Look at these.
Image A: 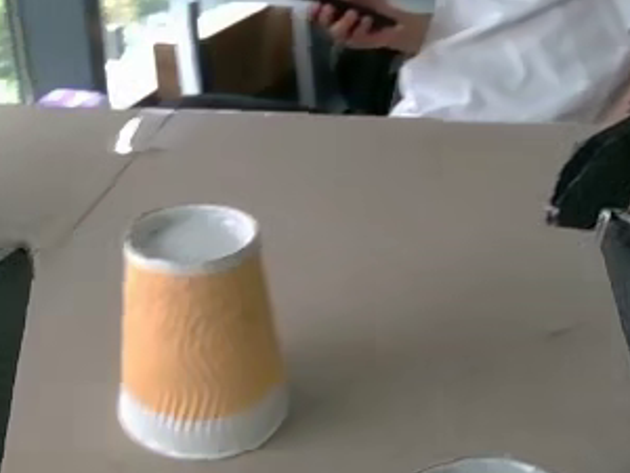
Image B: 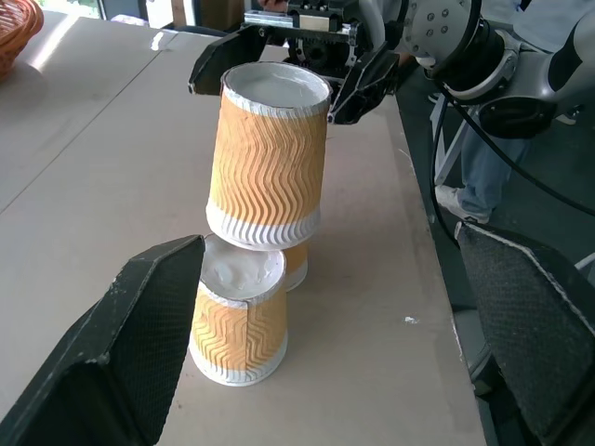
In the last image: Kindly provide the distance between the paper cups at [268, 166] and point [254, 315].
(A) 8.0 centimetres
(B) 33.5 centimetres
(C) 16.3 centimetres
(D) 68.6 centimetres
A

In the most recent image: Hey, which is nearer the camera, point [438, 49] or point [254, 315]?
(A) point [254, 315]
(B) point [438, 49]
A

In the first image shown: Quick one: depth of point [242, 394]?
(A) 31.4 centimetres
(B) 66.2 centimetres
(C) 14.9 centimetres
A

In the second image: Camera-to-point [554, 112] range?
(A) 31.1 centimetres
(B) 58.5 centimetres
A

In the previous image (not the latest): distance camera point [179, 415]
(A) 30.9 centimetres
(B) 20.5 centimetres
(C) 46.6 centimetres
A

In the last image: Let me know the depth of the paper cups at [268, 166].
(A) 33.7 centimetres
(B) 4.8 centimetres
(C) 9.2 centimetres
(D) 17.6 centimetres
D

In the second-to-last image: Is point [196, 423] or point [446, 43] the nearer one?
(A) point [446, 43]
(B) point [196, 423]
B

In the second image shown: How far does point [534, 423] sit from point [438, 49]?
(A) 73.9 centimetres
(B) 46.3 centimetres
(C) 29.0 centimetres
C

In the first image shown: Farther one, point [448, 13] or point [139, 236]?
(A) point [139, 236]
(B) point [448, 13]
B

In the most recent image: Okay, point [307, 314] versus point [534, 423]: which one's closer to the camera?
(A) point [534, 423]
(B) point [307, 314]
A

